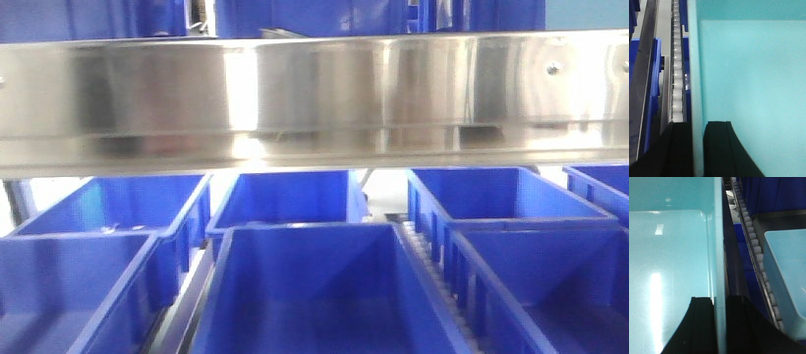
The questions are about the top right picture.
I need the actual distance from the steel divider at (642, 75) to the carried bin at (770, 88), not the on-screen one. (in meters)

Approx. 0.345 m.

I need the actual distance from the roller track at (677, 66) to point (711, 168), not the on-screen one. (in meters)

Approx. 0.528 m.

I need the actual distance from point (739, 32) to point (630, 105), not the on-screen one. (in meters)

Approx. 0.283 m.

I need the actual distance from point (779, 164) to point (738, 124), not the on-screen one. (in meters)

Approx. 0.047 m.

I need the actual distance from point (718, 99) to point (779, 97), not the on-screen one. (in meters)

Approx. 0.058 m.

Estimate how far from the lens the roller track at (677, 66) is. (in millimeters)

Approx. 588 mm.

